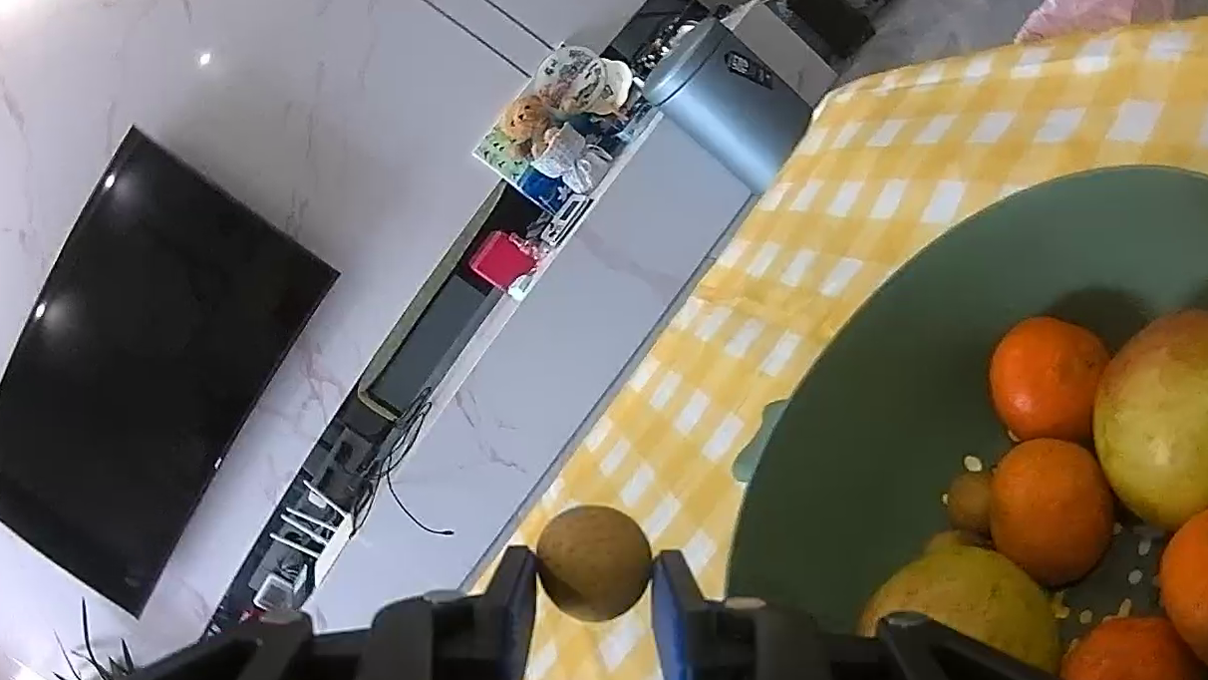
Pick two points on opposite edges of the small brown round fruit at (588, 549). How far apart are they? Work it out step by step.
Real size ~ 2.1 cm
Opposite edges: (570, 509), (618, 616)
Apparent size = sqrt((618 - 570)**2 + (616 - 509)**2) = 117 px
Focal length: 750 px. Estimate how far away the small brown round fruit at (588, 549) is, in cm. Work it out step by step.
Distance from the camera = focal length * real size / apparent size = 750 * 2.1 / 117 = 13.5 cm
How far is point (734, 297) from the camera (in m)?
0.54
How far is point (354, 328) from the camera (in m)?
1.87
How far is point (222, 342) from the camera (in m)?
1.72
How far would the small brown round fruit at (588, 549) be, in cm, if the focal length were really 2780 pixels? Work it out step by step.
Distance from the camera = focal length * real size / apparent size = 2780 * 2.1 / 117 = 49.9 cm
